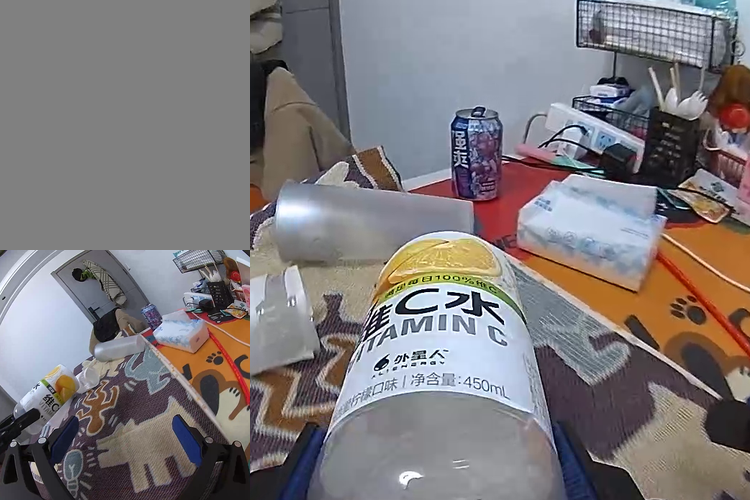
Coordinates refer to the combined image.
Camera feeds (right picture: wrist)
Estimate the frosted tall cup at x=363, y=222's real width, not how big it looks in the image. Roughly is fine.
7 cm

Estimate the purple can at x=476, y=152's real width, not how big it looks in the image. Roughly is fine.
6 cm

Camera distance of the purple can at x=476, y=152? Roughly is fine.
51 cm

In this image, which is closer: the frosted tall cup at x=363, y=222 or the white-labelled bottle at x=252, y=333?
the white-labelled bottle

Next: overall length of the frosted tall cup at x=363, y=222. Roughly is fine.
19 cm

Estimate how far the purple can at x=476, y=152 lies from the white-labelled bottle at x=252, y=333 in the physical scene. Roughly is fine.
35 cm

